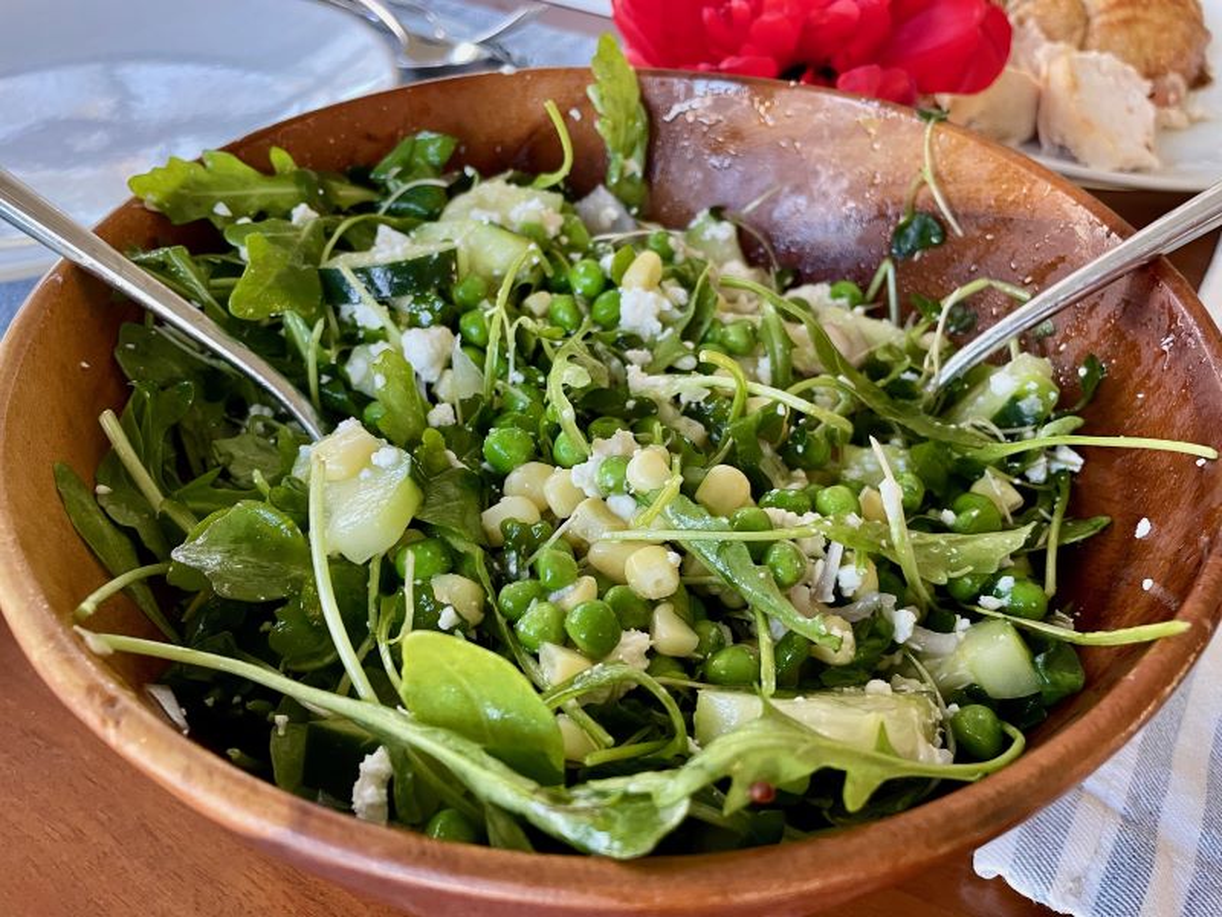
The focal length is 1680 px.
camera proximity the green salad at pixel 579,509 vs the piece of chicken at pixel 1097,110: the green salad
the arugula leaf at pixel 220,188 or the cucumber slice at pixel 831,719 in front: the cucumber slice
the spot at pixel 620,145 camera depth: 45.2 cm
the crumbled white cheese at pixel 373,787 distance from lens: 30.5 cm
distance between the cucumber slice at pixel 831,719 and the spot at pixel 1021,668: 5.0 cm
